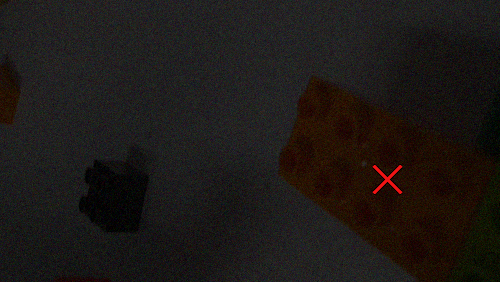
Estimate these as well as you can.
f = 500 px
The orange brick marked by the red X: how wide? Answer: ~3.0 cm.
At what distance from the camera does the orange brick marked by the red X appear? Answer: ~13.3 cm.
